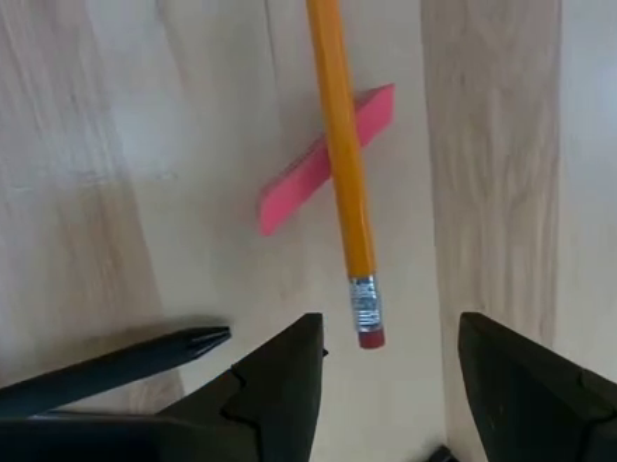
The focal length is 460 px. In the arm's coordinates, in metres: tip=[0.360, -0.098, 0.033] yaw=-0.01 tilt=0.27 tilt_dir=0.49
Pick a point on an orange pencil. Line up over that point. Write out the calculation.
Orange pencil: at (340, 154)
Where the gripper would land: (387, 325)
Error right in the picture ≈ -0.011 m
Error up in the picture ≈ 0.042 m
Picture right, in the arm's axes = (cos(yaw), sin(yaw)) = (cos(-0.01), sin(-0.01)) = (1.000, -0.010)
Picture up, in the arm's axes = (-sin(yaw), cos(yaw)) = (0.010, 1.000)
Move = error right * picture right + error up * picture up = -0.011 * (1.000, -0.010) + 0.042 * (0.010, 1.000) = (-0.011, 0.042) m
Goal = tip + move = (0.360, -0.098) + (-0.011, 0.042) = (0.349, -0.056) m
Length of the move = sqrt((-0.011)^2 + 0.042^2) = 0.043 m
Lined up before moving (within 0.02 m)? 0.043 >= 0.02, so no
